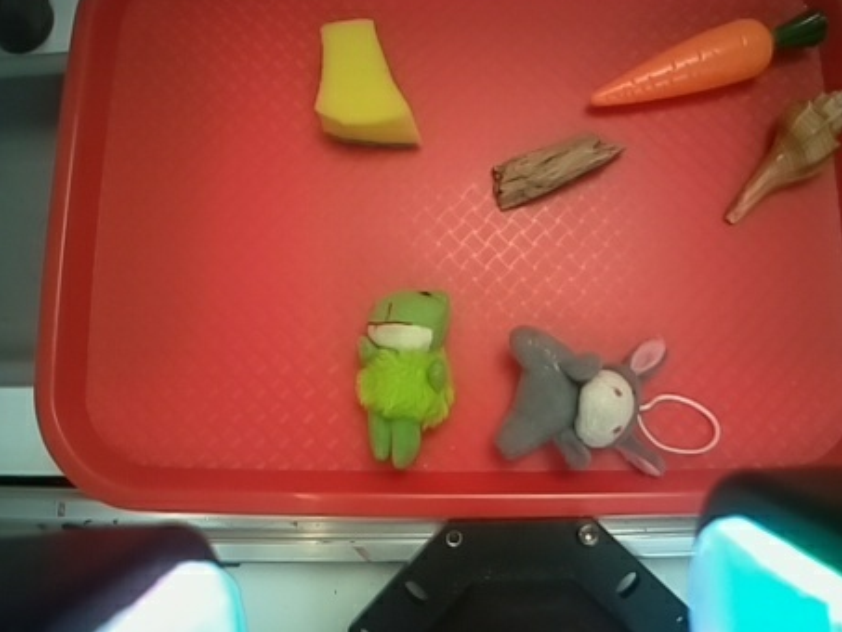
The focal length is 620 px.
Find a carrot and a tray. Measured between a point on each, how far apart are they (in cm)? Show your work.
Carrot: at (690, 62), depth ~ 29.4 cm
Tray: at (112, 421), depth ~ 28.7 cm
Offset in the image plane ~ 32.9 cm
Depth offset = 29.4 - 28.7 = 0.7 cm
Total distance = sqrt(offset in the image plane**2 + depth offset**2) = sqrt(32.9**2 + 0.7**2) = 32.9 cm
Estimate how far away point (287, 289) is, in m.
0.294
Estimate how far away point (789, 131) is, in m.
0.289
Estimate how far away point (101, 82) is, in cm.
30.2
